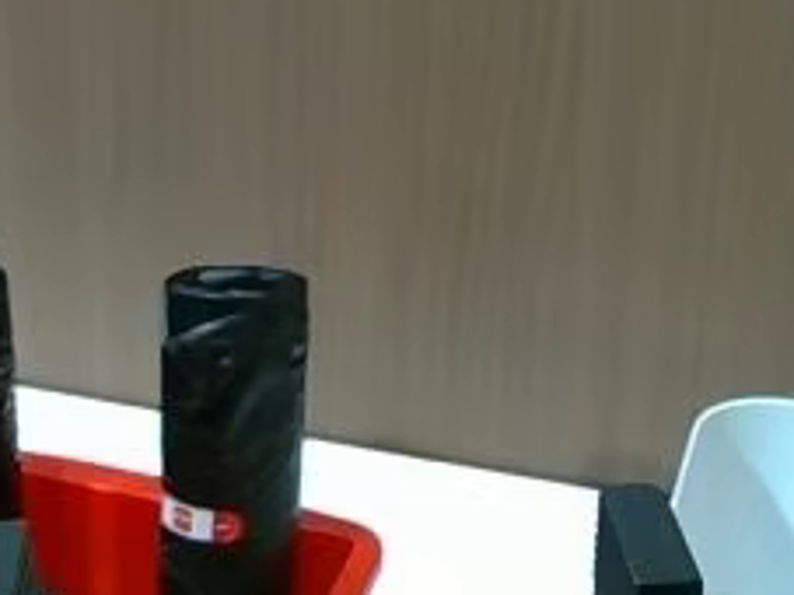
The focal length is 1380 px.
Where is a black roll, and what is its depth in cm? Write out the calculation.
Location: (232, 358)
Endpoints: (162, 519), (295, 519)
Apparent span = 295 - 162 = 133 px
True span ≈ 4.2 cm
Distance from the camera = focal length × true span / apparent span = 1380 × 4.2 / 133 = 43.6 cm
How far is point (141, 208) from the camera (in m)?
0.652
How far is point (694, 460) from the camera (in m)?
0.439
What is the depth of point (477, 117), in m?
0.587
